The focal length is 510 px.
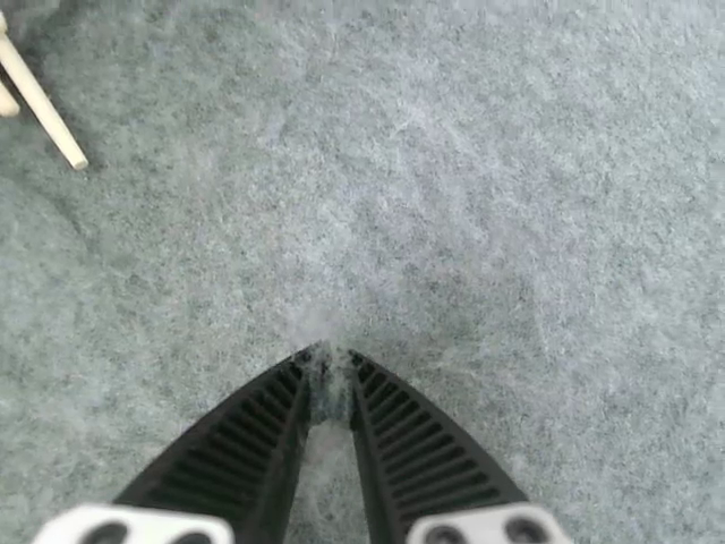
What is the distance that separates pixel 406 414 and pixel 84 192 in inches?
4.51

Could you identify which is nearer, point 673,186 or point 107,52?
point 107,52

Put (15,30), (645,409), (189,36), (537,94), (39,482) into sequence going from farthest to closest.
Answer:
(537,94) > (645,409) > (189,36) > (15,30) > (39,482)

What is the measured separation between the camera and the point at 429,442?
100 mm

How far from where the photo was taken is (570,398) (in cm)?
19.4

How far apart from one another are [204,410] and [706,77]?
315 millimetres

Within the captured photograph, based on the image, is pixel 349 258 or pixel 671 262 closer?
pixel 349 258

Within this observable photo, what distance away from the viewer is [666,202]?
0.812 feet

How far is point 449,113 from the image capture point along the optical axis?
8.35 inches

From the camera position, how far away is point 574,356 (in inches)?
7.90

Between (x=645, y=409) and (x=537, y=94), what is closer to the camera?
(x=645, y=409)

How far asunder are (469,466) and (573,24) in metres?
0.247

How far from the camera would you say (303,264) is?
170mm

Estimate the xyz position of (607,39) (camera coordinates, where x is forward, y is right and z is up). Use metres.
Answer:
(0.266, 0.122, 0.121)

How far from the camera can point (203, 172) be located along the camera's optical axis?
0.546ft

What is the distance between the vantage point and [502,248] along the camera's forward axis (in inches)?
7.98

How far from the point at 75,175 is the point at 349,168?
8.8 centimetres

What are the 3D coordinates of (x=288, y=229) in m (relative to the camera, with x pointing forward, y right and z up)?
(0.172, -0.028, 0.015)

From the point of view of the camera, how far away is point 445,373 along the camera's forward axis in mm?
178

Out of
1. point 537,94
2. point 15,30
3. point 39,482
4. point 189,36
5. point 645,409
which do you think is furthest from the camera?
point 537,94

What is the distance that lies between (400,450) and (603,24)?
26.3 cm

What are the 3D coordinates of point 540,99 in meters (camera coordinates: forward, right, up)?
(0.235, 0.077, 0.080)

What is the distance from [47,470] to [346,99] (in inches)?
6.00
